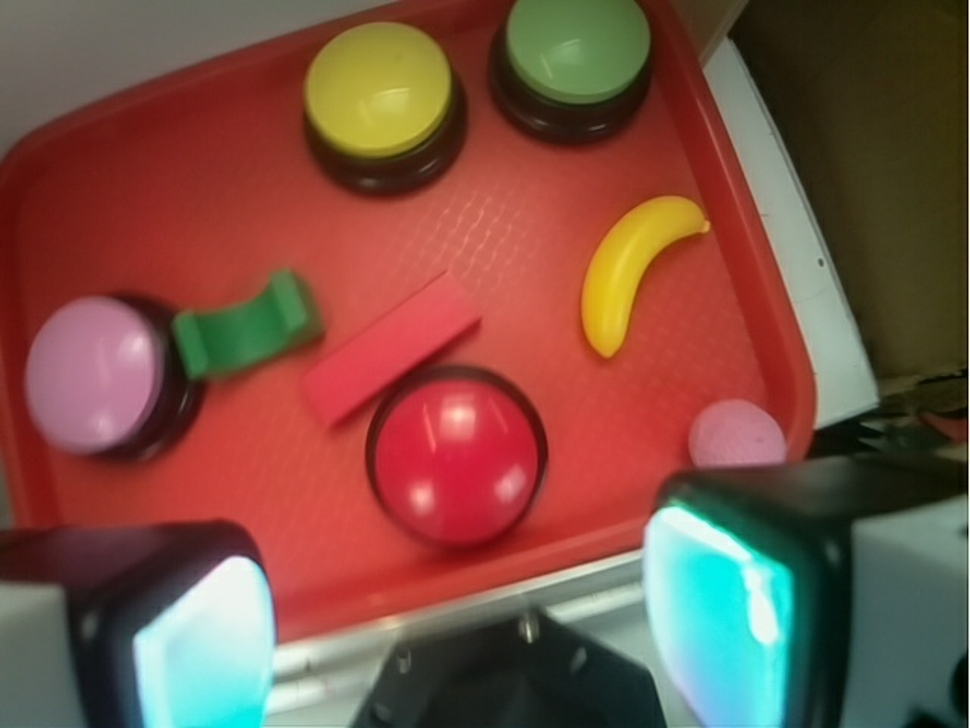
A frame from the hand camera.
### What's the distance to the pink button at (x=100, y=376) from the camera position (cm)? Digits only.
23.4

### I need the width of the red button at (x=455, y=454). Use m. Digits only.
0.084

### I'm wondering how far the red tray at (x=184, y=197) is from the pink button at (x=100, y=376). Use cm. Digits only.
10.8

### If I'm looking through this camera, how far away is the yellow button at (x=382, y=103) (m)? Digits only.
0.240

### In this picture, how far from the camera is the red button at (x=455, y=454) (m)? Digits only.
0.225

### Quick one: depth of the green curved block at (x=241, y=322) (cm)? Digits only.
25.0

